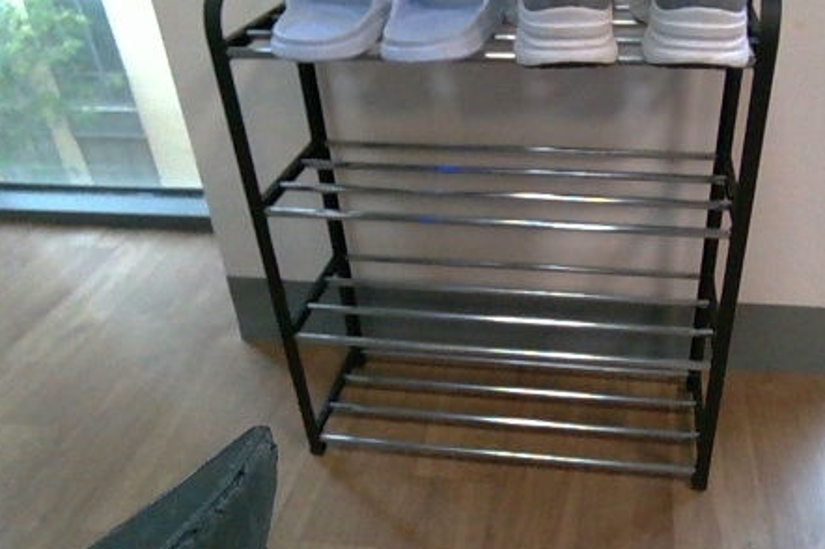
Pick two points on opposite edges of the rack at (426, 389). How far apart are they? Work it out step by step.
True size ≈ 53.0 cm
Edge pixels: (252, 218), (749, 218)
Size in pixels = 749 - 252 = 497 px
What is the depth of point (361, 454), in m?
0.958
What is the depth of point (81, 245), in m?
1.437
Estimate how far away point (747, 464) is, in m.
0.923
